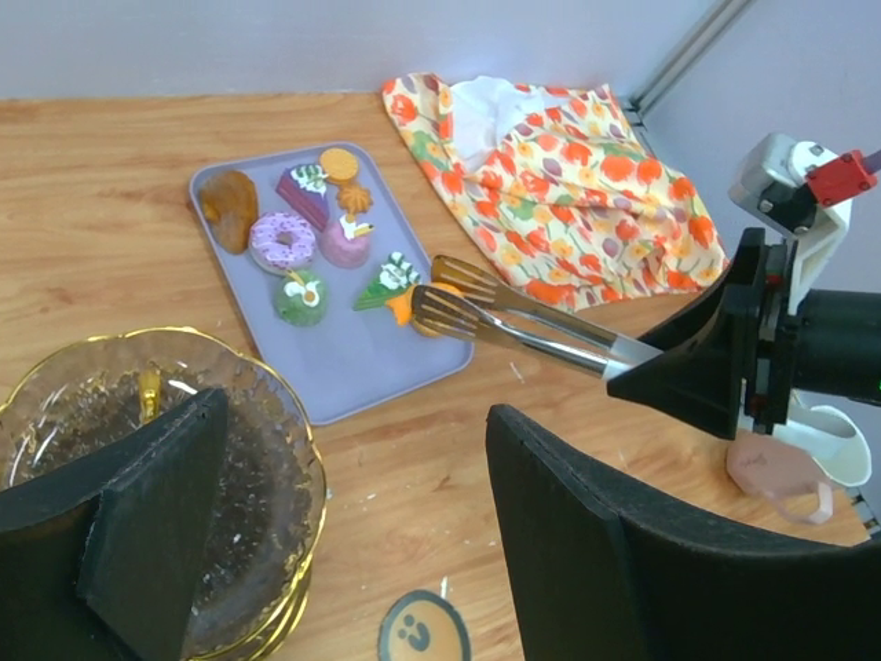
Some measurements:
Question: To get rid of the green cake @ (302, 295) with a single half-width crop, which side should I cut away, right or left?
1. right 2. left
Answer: 2

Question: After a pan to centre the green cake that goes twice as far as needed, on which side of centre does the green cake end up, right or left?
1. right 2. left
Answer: 1

